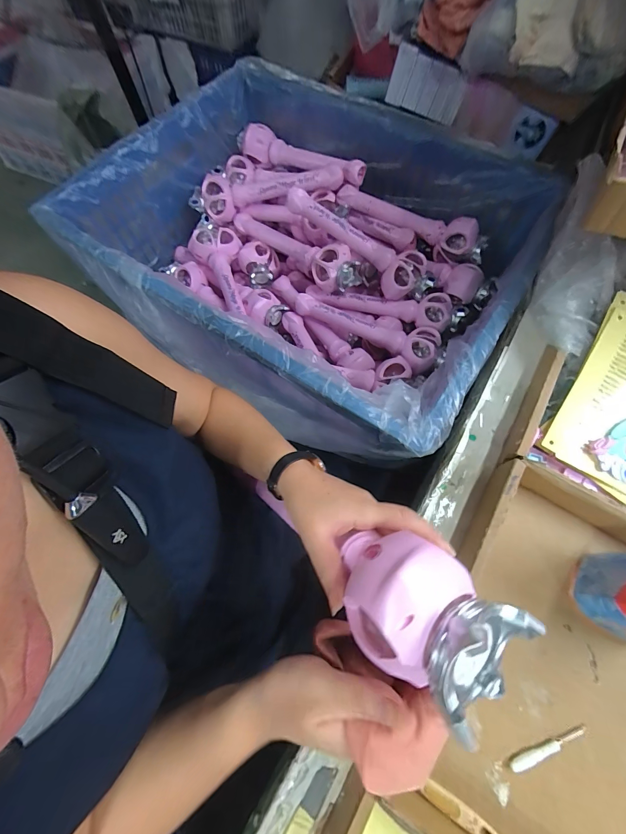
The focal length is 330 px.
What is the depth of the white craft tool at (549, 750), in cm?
31.7
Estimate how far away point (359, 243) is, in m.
0.67
